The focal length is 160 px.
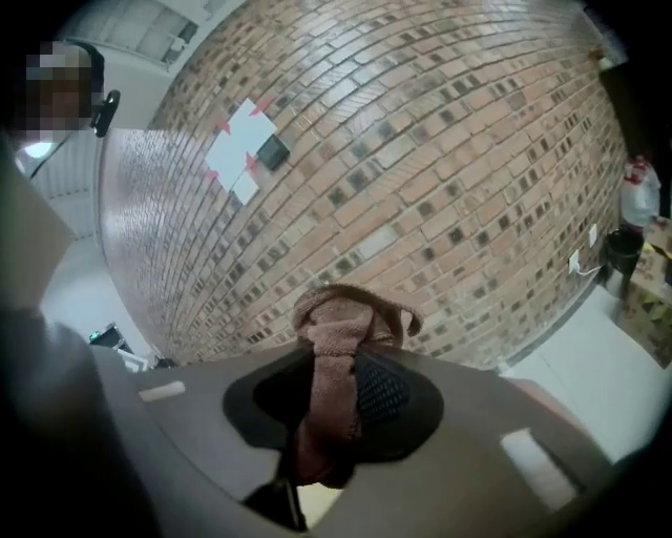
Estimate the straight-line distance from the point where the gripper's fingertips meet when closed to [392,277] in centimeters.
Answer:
42.9

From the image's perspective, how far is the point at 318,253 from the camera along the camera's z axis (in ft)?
1.693

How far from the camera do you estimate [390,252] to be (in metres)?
0.468

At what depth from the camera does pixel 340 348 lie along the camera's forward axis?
0.095m

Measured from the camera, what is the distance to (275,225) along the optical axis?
51.2cm

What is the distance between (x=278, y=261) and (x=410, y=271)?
45.1 centimetres

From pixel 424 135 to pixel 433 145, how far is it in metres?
0.037

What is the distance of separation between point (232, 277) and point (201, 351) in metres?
1.138

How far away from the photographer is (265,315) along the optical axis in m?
0.673

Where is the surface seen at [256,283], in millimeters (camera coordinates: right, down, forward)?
(-331, 85, 617)

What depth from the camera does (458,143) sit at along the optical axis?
1.042ft

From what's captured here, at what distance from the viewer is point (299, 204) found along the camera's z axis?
0.472 metres

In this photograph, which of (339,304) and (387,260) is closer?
(339,304)

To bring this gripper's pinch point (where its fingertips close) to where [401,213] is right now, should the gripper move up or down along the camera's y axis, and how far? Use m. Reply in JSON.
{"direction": "up", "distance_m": 0.193}

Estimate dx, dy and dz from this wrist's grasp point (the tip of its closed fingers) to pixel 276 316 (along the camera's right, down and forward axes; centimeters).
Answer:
(-25.7, 18.6, 55.2)

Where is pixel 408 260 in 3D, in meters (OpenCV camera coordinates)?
(0.223, -0.008, 0.463)

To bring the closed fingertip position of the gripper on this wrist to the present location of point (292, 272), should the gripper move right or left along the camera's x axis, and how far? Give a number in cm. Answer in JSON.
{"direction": "left", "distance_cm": 15.2}

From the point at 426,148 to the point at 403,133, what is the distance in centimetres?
7.5

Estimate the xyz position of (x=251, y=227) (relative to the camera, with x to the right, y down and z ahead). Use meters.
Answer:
(-0.311, -0.129, 0.534)

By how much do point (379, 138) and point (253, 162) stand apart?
40.7 cm

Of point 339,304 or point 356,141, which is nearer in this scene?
point 339,304

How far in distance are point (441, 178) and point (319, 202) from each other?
1.181 feet

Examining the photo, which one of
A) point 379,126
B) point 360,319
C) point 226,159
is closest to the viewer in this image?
point 360,319

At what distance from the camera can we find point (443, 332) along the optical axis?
520 millimetres

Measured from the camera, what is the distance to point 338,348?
9.4cm

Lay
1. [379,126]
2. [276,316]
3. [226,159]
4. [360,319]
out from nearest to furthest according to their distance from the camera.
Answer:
[360,319] → [379,126] → [226,159] → [276,316]

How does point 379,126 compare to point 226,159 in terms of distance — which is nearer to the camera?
point 379,126
